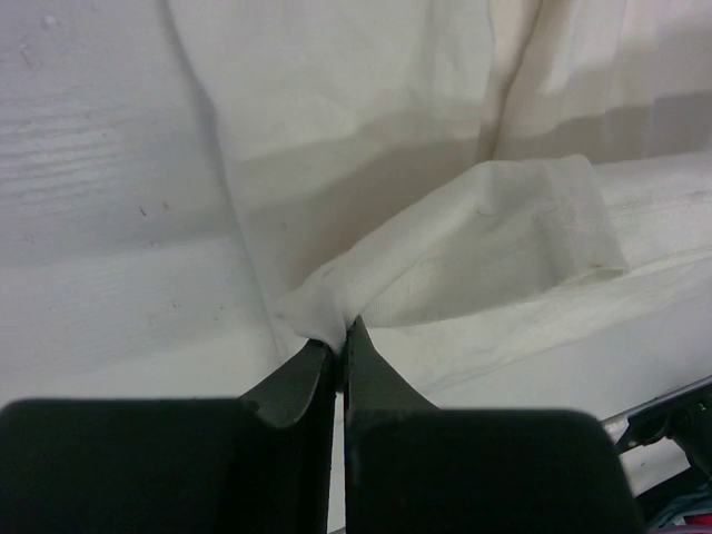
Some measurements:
Judging from the image, how far is the surface at (x=682, y=340) from the surface at (x=670, y=179)?
(1) 0.235 m
(2) 0.167 m
(3) 0.329 m
(3) 0.329 m

What's the depth of the surface at (x=346, y=175) in this frame?
(1) 0.155 m
(2) 0.339 m
(1) 0.155 m

Looking at this photo, what's the depth of the surface at (x=678, y=37)?
(1) 0.176 m
(2) 0.358 m
(1) 0.176 m

camera distance: the surface at (x=670, y=179) less than the surface at (x=25, y=136)?
(1) Yes
(2) No
(2) No

How far does the surface at (x=25, y=136) sit from the surface at (x=346, y=175)?
(1) 0.045 m
(2) 0.096 m
(2) 0.096 m

Order the surface at (x=553, y=433) and the surface at (x=435, y=253) by distance to the camera: which is closest?
(1) the surface at (x=553, y=433)
(2) the surface at (x=435, y=253)
(1) the surface at (x=553, y=433)

the depth at the surface at (x=682, y=340)?
(1) 0.399 m
(2) 0.941 m
(3) 0.260 m
(4) 0.613 m
(1) 0.399 m

